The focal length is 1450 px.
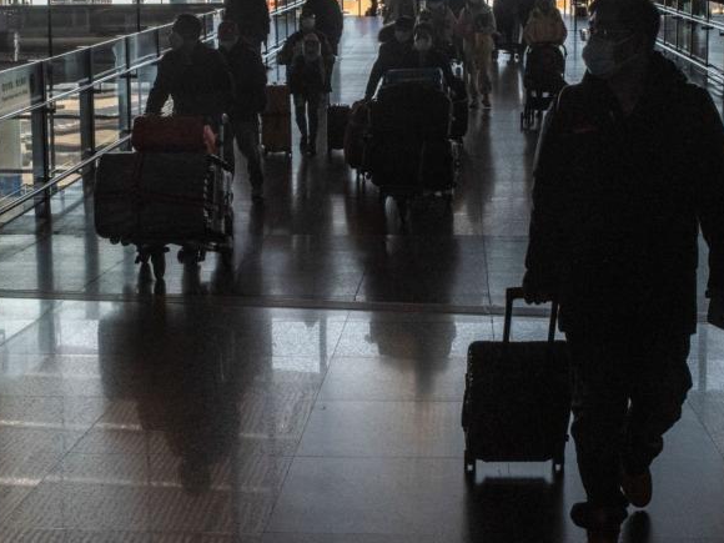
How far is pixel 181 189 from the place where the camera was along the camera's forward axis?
885cm

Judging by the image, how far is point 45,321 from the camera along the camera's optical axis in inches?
307

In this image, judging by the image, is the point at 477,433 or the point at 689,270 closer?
the point at 689,270

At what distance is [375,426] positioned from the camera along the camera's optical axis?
19.0 ft

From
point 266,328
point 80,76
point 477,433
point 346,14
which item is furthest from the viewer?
point 346,14

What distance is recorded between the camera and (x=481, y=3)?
62.4ft

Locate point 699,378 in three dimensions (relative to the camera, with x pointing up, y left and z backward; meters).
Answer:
(-0.48, -1.53, -6.57)

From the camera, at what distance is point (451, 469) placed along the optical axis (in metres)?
5.21

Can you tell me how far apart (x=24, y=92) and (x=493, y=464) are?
7415 millimetres

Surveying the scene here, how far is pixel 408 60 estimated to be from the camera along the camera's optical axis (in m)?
11.2

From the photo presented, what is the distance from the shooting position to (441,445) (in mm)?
5509

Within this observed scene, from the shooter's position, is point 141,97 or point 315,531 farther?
point 141,97

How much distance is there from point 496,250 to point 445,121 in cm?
129

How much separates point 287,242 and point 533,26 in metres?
7.11

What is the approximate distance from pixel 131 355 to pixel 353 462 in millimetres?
2076

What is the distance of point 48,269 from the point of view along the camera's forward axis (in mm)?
9523

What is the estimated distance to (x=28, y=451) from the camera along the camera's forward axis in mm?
5452

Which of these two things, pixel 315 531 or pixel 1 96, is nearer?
pixel 315 531

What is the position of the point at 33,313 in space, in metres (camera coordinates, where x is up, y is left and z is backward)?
(-0.23, 1.82, -8.01)

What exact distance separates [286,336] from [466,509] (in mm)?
2768

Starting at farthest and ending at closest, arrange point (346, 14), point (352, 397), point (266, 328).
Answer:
point (346, 14), point (266, 328), point (352, 397)

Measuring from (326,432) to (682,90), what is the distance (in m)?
2.22

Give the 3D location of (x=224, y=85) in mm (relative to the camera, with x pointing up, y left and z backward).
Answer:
(1351, 1002, -10488)
